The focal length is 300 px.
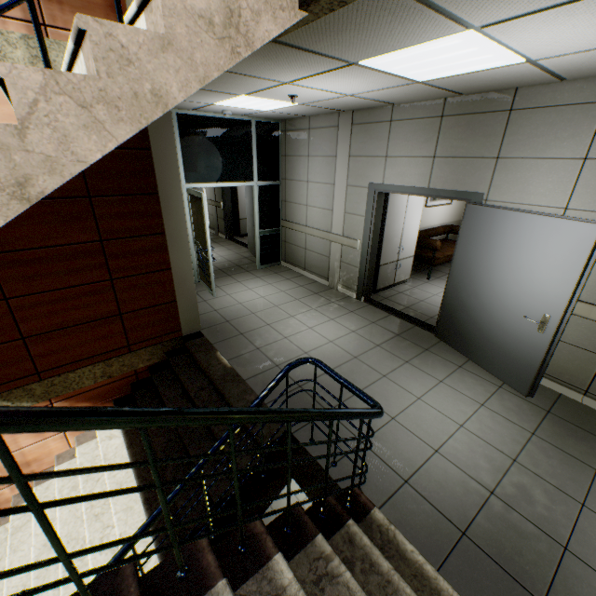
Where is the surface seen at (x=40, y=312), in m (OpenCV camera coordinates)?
(-2.99, 0.17, 3.46)

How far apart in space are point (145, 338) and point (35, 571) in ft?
8.59

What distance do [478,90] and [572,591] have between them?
457 cm

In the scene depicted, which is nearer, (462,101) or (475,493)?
(475,493)

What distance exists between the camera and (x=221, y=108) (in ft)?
16.6

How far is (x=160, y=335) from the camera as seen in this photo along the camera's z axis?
4449 mm

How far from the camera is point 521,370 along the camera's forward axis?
3.53 m

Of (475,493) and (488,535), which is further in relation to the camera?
(475,493)

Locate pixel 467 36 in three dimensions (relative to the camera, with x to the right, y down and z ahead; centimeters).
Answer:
(111, -172, 196)

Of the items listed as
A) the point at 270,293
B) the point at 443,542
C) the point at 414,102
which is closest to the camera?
the point at 443,542

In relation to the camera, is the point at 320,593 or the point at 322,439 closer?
the point at 320,593

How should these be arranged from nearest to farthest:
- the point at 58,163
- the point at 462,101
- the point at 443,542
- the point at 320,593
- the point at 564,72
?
the point at 58,163
the point at 320,593
the point at 443,542
the point at 564,72
the point at 462,101

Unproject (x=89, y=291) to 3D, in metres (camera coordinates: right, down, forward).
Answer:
(-2.58, -0.09, 3.69)

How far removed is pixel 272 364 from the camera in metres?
4.05

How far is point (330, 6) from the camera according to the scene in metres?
1.43

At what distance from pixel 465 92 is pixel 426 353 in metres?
3.35

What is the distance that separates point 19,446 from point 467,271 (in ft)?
20.6

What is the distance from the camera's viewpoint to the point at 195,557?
1365mm

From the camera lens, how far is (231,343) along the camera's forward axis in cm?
450

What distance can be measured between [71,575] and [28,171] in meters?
1.38

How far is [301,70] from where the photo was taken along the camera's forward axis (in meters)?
2.79

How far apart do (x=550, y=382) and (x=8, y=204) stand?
513 centimetres

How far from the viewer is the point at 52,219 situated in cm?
324
